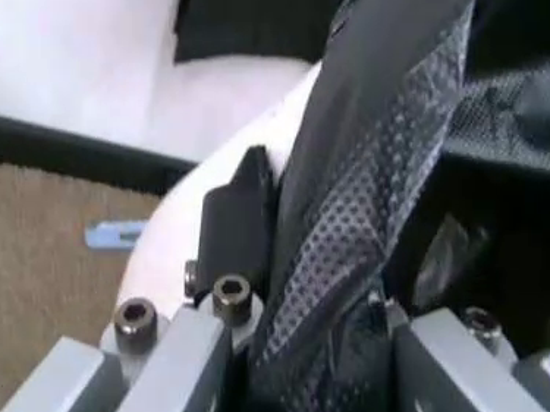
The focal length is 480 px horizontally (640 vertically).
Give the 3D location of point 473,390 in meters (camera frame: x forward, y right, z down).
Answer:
(0.075, 0.029, 0.021)

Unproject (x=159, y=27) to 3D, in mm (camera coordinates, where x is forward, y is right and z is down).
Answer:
(432, -109, -125)

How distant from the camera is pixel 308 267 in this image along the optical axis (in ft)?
0.265

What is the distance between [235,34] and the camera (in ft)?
1.344

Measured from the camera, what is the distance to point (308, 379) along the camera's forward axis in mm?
82

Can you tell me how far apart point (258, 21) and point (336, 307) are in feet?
1.175

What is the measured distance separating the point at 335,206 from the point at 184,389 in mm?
33

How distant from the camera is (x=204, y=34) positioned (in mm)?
392

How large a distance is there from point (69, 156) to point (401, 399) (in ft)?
1.600

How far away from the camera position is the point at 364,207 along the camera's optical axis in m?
0.080

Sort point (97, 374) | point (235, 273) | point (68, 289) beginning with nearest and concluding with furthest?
1. point (97, 374)
2. point (235, 273)
3. point (68, 289)

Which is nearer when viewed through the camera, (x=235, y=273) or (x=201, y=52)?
(x=235, y=273)

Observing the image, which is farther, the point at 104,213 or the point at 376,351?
the point at 104,213

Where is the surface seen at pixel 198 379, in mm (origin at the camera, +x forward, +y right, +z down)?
(75, -12, 20)

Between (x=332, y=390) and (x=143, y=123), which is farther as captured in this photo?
(x=143, y=123)

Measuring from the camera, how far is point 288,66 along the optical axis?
499mm

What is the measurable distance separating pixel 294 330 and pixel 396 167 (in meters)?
0.027

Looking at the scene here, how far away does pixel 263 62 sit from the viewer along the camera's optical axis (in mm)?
488

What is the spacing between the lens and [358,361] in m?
0.083

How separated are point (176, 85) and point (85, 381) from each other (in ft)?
1.414

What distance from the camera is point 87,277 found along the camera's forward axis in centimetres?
49.0

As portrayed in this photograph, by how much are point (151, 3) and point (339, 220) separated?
381 millimetres

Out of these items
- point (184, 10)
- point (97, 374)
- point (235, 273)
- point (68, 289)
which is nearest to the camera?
point (97, 374)
